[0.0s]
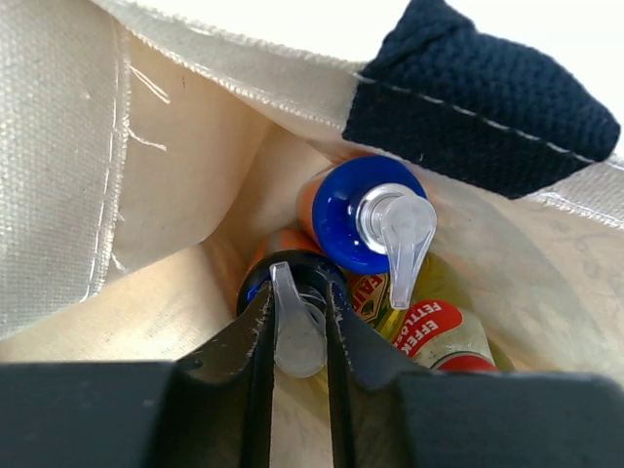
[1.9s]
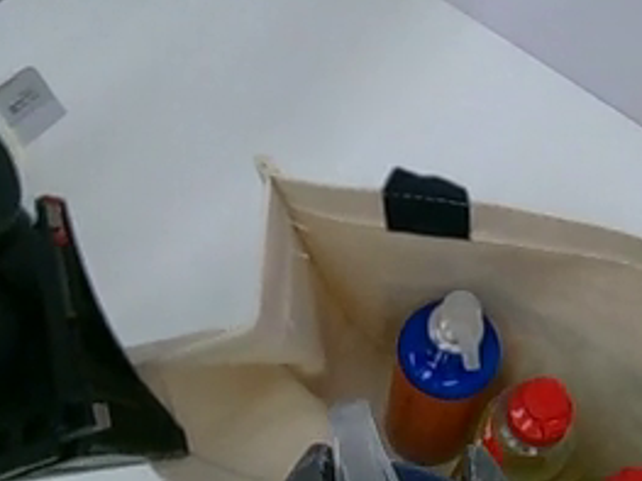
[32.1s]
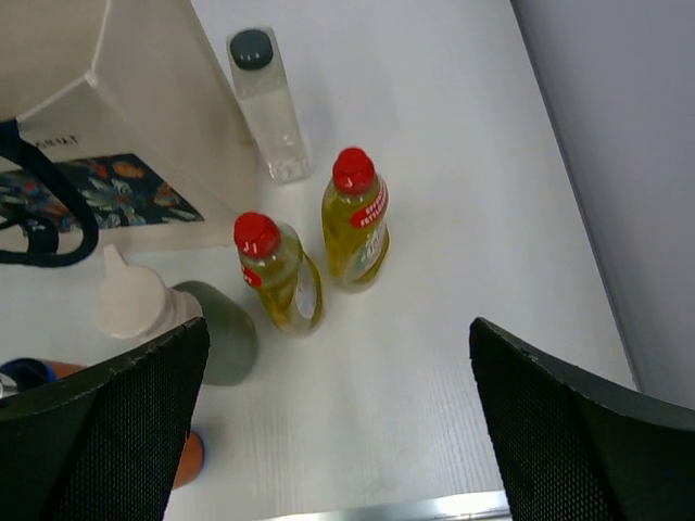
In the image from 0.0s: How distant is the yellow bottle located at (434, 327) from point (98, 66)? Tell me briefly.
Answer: Estimated: 14.4 cm.
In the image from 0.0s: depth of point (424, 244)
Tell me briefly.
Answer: 13.6 cm from the camera.
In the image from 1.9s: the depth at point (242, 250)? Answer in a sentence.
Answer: It's 69.1 cm away.
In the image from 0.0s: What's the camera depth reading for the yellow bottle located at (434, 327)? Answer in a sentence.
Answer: It's about 15.8 cm away.
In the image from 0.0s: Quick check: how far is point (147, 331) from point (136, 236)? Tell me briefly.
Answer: About 4.8 cm, straight-line.
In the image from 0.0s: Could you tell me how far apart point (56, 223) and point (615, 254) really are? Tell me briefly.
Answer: Best guess: 16.1 cm.
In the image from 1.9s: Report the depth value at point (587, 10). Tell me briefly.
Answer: About 69.5 cm.
